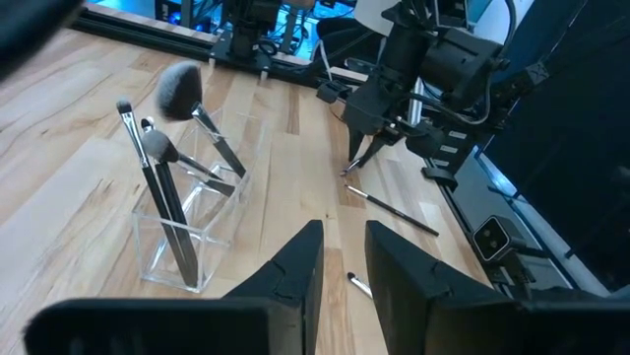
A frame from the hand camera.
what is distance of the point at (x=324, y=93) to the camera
19.1 inches
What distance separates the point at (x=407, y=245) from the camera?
3.3 inches
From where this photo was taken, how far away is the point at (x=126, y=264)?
11.0 inches
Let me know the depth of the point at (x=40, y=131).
14.9 inches
